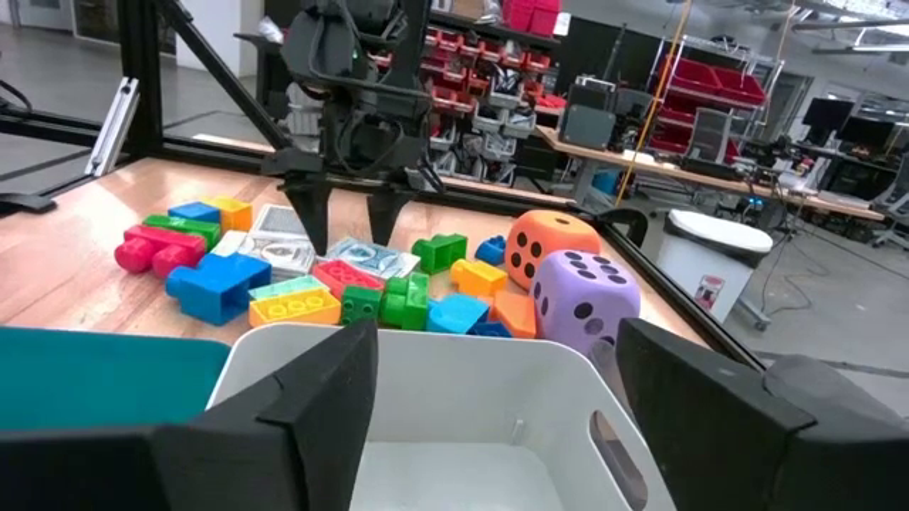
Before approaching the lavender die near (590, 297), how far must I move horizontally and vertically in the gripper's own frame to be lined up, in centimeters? To center the lavender die near (590, 297) on the tool axis, the gripper moves 10 centimeters right and 11 centimeters down.
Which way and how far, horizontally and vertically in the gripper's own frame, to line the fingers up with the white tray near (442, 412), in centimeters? The in-plane displacement from the gripper axis to the white tray near (442, 412) amounts to 2 centimeters left and 13 centimeters down.
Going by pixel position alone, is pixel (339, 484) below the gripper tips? Yes.
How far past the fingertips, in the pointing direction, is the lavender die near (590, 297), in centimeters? Approx. 25 centimeters.
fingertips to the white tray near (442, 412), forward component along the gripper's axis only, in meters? That'd be 0.14 meters.
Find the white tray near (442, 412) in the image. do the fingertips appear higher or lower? In the image, the fingertips appear higher than the white tray near (442, 412).
